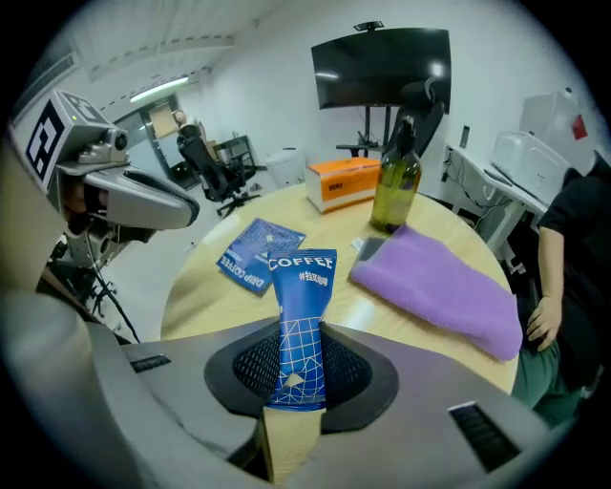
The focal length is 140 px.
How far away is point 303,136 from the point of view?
2.038 meters

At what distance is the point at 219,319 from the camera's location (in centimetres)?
17.0

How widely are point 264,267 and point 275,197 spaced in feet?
0.797

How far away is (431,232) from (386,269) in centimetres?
15.0

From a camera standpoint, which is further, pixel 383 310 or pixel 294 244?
pixel 294 244

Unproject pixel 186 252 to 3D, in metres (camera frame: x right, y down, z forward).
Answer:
(-1.501, 0.093, 1.630)

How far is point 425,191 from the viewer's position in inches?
60.89

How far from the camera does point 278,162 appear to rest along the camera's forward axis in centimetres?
186.1

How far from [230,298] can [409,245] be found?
278 mm

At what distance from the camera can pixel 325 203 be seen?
0.906 ft

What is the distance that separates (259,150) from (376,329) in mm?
3427

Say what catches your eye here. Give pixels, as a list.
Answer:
- blue coffee stick packet (300,325)

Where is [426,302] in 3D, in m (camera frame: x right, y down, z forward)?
(0.147, 0.066, 0.129)

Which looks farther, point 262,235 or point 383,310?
point 262,235

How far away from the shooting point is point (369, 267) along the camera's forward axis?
0.172 meters

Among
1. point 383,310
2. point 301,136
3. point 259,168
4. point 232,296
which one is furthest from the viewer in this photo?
point 259,168

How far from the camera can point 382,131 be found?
1.331 meters

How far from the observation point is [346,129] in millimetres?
1627
